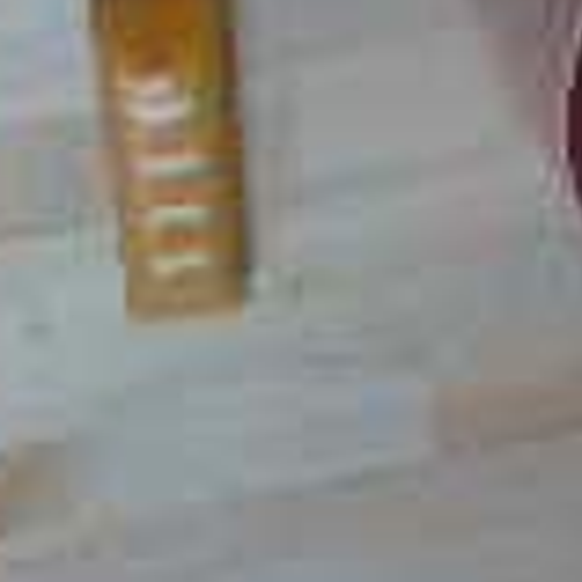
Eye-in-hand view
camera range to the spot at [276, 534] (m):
0.403
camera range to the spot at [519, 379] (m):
0.389
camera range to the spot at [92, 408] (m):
0.373
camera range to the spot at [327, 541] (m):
0.406
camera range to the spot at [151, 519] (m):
0.394
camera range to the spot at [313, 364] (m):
0.376
